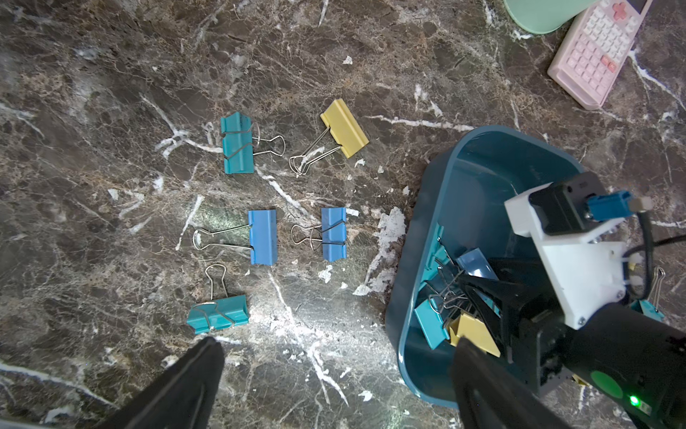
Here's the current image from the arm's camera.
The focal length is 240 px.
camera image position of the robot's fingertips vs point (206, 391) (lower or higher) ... higher
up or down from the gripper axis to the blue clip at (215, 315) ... down
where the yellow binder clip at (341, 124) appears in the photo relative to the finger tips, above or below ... above
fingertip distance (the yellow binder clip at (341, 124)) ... 20 centimeters
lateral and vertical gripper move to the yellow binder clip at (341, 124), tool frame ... 1 centimeter to the right, 5 centimeters up
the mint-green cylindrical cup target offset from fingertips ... 24 centimeters to the right, 15 centimeters up, 28 centimeters forward
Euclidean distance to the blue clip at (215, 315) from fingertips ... 18 centimeters
